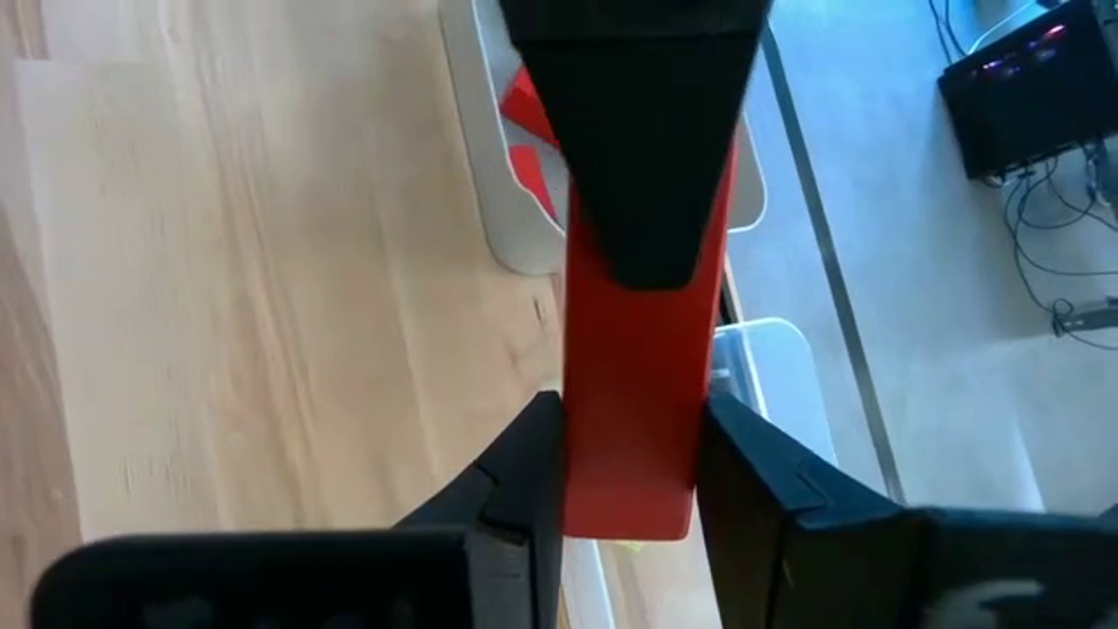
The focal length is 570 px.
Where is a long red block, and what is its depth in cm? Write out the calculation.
Pixel: (638, 339)
Edges: (566, 336), (711, 346)
Span in the image = √((711 − 566)² + (346 − 336)²) = 145 px
True span ≈ 2.3 cm
Distance from the camera = focal length × true span ÷ span in the image = 570 × 2.3 ÷ 145 = 9.0 cm
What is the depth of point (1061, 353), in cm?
236.5
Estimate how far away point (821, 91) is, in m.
1.961
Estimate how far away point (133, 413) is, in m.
0.232
